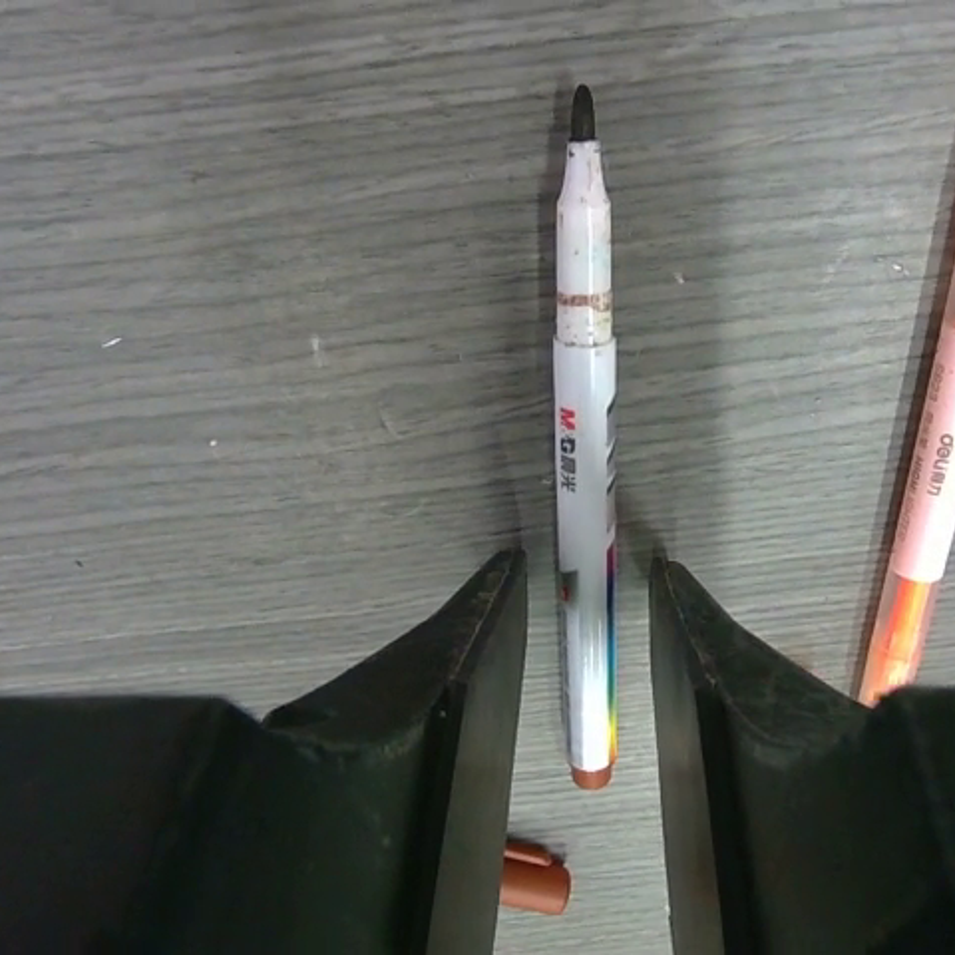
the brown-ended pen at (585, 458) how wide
about 1.0 centimetres
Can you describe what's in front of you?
A white marker with a dark tip lies between two black gripper jaws on a grey wood-grain surface, with a brown cap near the bottom and a pink and orange pen at the right edge.
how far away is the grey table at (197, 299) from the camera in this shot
about 12.3 centimetres
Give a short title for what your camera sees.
Marker between gripper jaws
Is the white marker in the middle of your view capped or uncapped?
Uncapped
